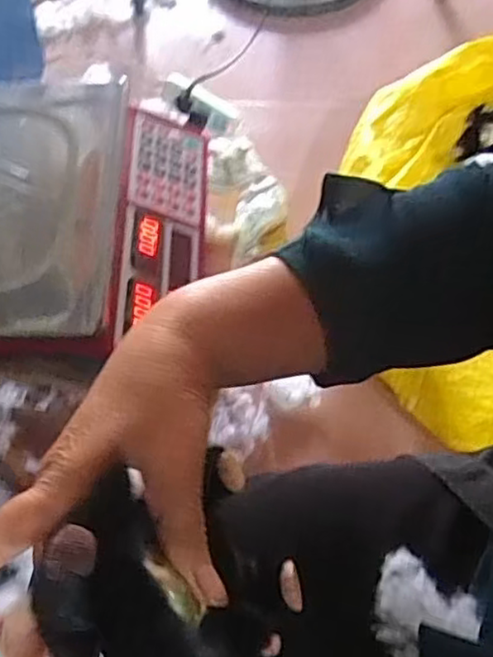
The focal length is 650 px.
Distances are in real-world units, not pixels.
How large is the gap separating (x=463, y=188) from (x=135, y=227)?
34.6 cm

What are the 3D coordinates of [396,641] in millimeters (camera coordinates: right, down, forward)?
(89, 191, 388)

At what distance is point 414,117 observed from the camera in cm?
132.0

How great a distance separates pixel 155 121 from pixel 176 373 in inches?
19.34

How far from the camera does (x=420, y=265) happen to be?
330mm

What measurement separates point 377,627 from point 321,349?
0.637ft

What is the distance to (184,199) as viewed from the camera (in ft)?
2.233

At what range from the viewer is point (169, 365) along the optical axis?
0.279 m

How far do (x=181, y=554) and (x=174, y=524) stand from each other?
13 millimetres

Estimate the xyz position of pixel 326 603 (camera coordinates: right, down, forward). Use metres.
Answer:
(0.050, 0.178, 0.409)

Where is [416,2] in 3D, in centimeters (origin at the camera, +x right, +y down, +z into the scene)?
(35.3, -70.0, 164.3)

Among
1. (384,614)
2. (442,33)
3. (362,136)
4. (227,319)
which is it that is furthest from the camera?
(442,33)

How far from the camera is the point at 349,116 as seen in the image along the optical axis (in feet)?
4.904

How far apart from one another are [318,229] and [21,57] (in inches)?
52.05

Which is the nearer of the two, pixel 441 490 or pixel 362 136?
pixel 441 490

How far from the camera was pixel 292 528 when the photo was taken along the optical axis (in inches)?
17.06

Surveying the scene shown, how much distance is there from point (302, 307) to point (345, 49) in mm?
1383

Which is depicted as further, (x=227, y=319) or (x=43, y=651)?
(x=227, y=319)

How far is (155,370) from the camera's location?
27.5 cm

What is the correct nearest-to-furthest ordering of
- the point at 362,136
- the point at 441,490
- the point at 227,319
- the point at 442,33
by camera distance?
the point at 227,319 < the point at 441,490 < the point at 362,136 < the point at 442,33

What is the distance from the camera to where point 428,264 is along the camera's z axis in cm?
32.9

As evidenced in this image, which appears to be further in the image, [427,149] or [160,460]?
[427,149]

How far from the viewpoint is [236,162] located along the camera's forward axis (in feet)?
4.136
